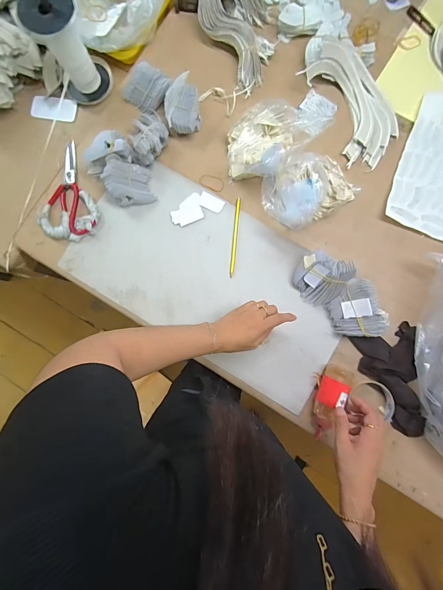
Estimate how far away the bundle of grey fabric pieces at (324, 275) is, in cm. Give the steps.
Edges: (350, 262), (312, 304)
Actual size ≈ 11.1 cm
Size in the image = sqrt((350 - 312)^2 + (304 - 262)^2) = 57 px
Focal length ≈ 300 px
Depth = focal length * actual size / size in the image = 300 * 11.1 / 57 = 58.4 cm
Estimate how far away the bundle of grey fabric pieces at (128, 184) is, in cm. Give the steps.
Edges: (99, 177), (150, 177)
Actual size ≈ 10.3 cm
Size in the image = 150 - 99 = 51 px
Depth = focal length * actual size / size in the image = 300 * 10.3 / 51 = 60.6 cm
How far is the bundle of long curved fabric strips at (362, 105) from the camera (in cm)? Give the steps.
Edges: (311, 38), (378, 163)
Actual size ≈ 28.9 cm
Size in the image = sqrt((378 - 311)^2 + (163 - 38)^2) = 142 px
Depth = focal length * actual size / size in the image = 300 * 28.9 / 142 = 61.1 cm
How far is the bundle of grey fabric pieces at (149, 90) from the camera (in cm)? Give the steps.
Edges: (158, 68), (135, 107)
Actual size ≈ 9.5 cm
Size in the image = sqrt((158 - 135)^2 + (107 - 68)^2) = 45 px
Depth = focal length * actual size / size in the image = 300 * 9.5 / 45 = 63.3 cm
